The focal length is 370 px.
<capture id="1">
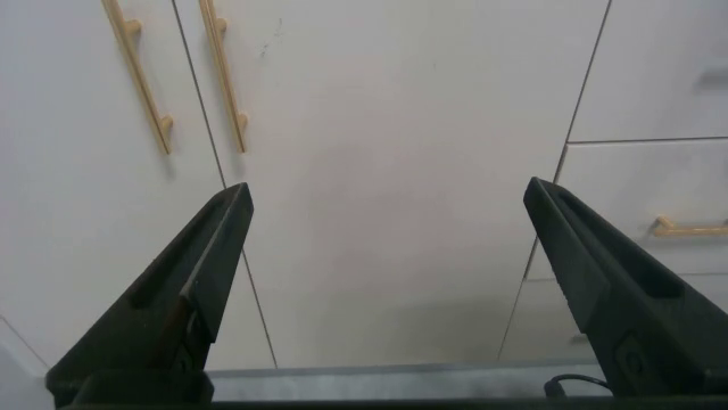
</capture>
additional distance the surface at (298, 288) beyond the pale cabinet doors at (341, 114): 16.9 centimetres
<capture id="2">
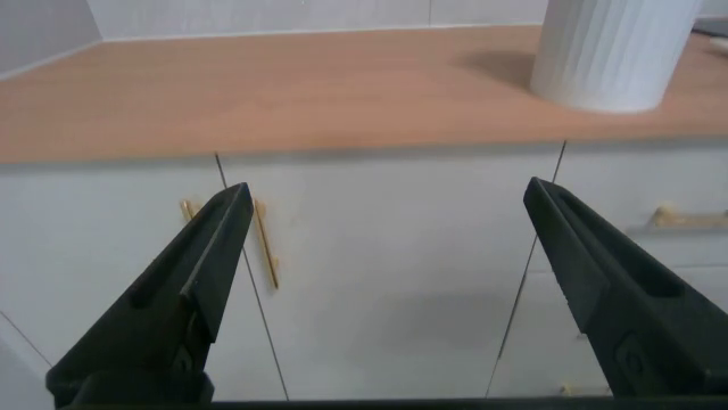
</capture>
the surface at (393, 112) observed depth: 42.9 centimetres
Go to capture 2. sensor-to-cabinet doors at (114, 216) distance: 46.0 centimetres
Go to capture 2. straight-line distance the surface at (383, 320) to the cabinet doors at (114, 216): 42.2 centimetres
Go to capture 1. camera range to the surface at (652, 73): 37.4 centimetres
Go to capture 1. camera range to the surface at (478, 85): 37.7 centimetres
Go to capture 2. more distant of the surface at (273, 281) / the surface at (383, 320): the surface at (383, 320)
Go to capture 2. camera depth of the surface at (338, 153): 40.7 centimetres
